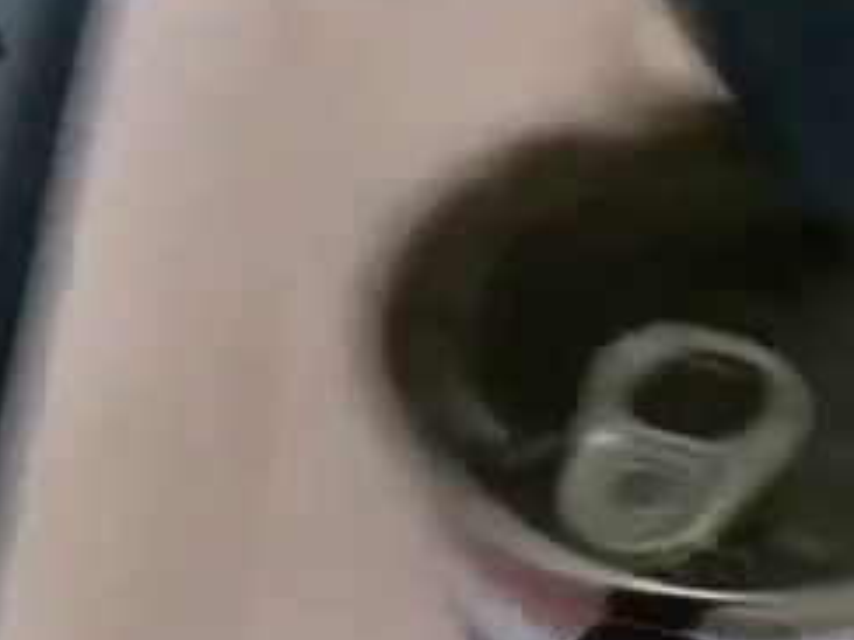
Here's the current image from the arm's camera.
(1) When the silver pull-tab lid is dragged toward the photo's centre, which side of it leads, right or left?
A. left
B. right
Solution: A.
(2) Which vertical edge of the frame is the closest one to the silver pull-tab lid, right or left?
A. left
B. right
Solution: B.
